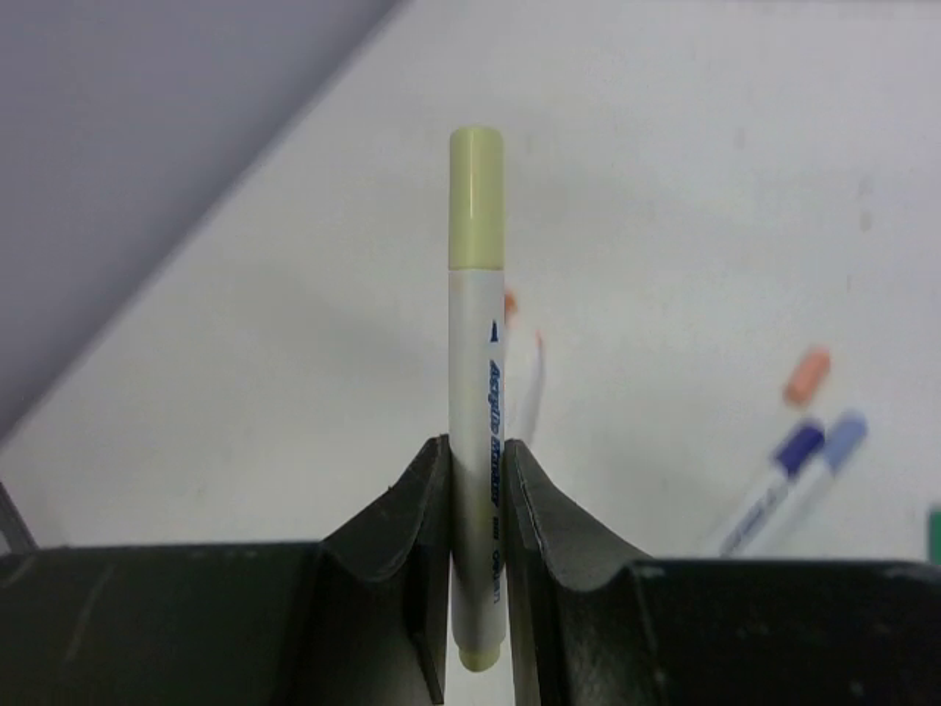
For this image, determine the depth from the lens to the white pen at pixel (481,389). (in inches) 4.8 in.
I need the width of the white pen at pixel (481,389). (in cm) 1.2 cm.
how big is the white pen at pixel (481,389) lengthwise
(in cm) 11.7 cm.
